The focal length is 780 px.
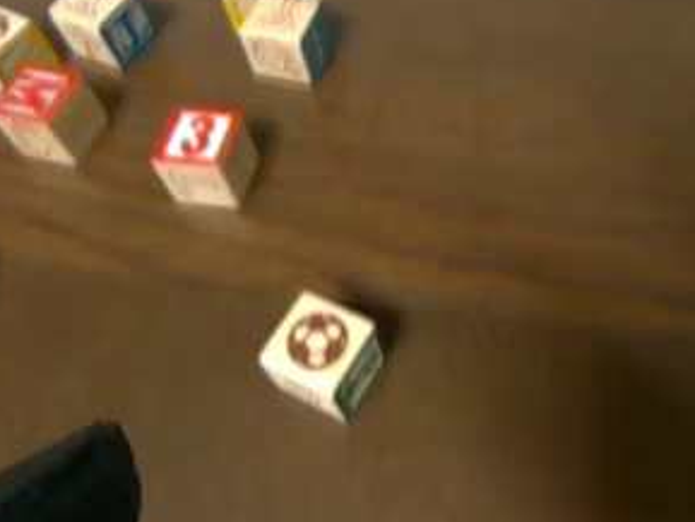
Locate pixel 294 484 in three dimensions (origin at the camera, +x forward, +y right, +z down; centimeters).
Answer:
(28.9, -1.7, 7.8)

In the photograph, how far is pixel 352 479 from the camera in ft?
0.94

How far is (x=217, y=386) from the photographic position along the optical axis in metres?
0.31

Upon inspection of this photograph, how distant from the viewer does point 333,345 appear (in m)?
0.28

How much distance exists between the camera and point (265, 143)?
14.40 inches

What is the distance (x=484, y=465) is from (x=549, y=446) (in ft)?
0.08

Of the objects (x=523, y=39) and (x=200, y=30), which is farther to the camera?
(x=200, y=30)

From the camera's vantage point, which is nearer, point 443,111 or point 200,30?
point 443,111

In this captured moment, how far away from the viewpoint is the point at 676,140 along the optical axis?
0.33 m

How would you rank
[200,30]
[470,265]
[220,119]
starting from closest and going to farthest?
[470,265]
[220,119]
[200,30]

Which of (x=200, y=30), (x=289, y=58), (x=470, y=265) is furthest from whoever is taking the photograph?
(x=200, y=30)

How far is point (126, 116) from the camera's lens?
38.9 cm

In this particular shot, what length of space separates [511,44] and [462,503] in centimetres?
21.6

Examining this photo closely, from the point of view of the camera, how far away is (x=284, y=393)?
1.004ft

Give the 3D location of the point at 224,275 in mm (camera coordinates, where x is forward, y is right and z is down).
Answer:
(336, -48, 5)

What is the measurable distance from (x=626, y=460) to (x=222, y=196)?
19.4cm

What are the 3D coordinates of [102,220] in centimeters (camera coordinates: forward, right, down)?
(36.1, -10.2, -1.9)

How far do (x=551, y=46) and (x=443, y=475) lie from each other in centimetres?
20.9

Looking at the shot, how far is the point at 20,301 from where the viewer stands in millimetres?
348

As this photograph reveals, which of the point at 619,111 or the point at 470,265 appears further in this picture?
the point at 619,111

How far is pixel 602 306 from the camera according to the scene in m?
0.30

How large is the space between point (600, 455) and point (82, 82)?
26.9cm

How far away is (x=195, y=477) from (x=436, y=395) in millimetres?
89
